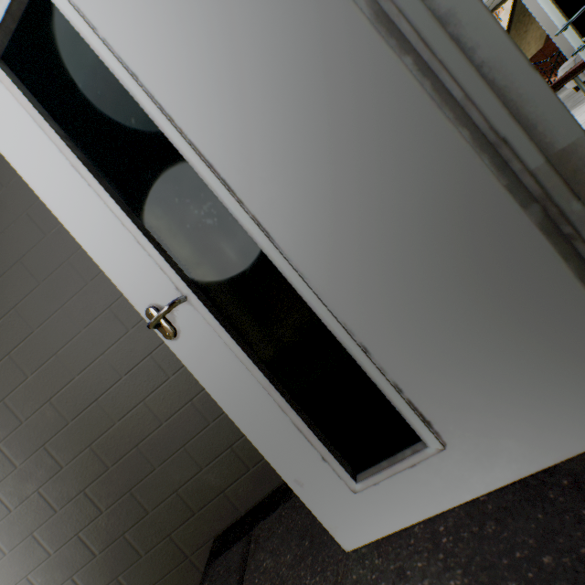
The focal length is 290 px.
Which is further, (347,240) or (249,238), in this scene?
(249,238)

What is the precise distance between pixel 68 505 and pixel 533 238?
2438 millimetres

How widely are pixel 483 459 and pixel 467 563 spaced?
0.80 ft

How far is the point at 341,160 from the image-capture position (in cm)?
71

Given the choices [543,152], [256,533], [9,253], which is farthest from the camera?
[9,253]

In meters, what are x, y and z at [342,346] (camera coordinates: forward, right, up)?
(0.84, 0.14, -0.16)

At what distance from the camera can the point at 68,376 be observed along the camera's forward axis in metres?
1.60

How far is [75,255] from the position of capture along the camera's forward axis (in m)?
1.56

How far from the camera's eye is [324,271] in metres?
0.78

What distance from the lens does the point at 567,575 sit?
0.59 meters

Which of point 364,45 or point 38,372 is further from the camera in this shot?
point 38,372

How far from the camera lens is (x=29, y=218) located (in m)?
1.56

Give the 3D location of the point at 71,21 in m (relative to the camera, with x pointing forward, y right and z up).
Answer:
(0.77, -0.58, 0.71)

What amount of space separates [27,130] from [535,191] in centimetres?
141

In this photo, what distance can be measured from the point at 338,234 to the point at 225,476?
5.01 feet

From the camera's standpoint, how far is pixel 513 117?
67 cm

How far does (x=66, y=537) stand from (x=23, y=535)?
25 centimetres

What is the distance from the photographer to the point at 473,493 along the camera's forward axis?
825mm

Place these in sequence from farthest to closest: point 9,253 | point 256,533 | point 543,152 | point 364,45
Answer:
point 9,253 → point 256,533 → point 543,152 → point 364,45

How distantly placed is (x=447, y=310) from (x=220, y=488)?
157 cm

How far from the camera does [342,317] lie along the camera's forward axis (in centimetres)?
80

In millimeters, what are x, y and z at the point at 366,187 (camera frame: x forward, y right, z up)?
(713, 179, 255)

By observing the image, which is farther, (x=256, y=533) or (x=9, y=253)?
(x=9, y=253)
